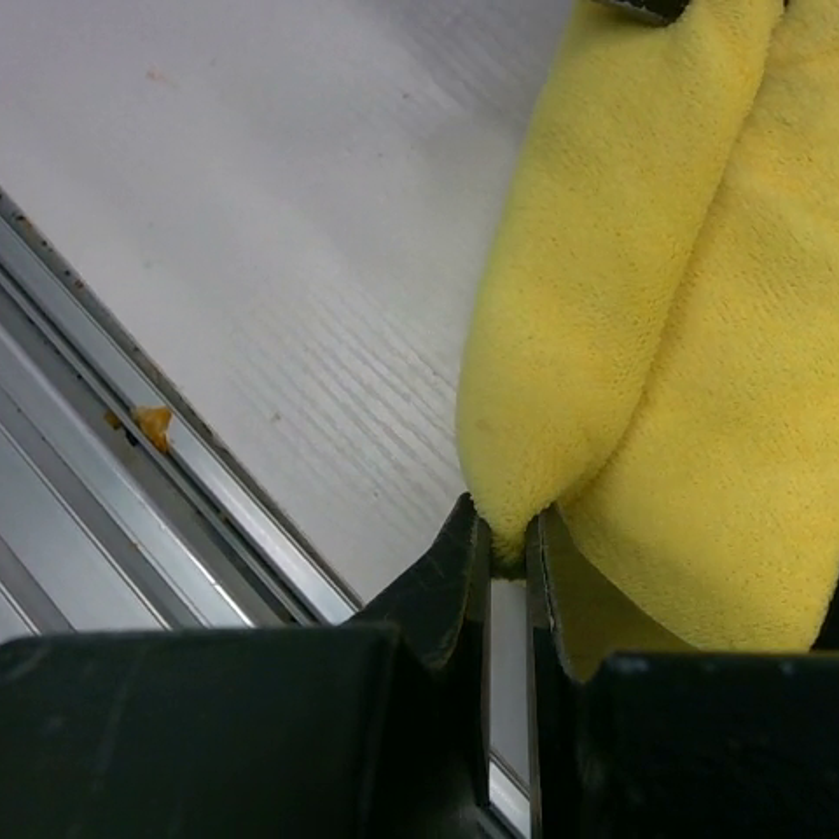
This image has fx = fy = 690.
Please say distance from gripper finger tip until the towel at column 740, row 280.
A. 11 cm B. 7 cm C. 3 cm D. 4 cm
B

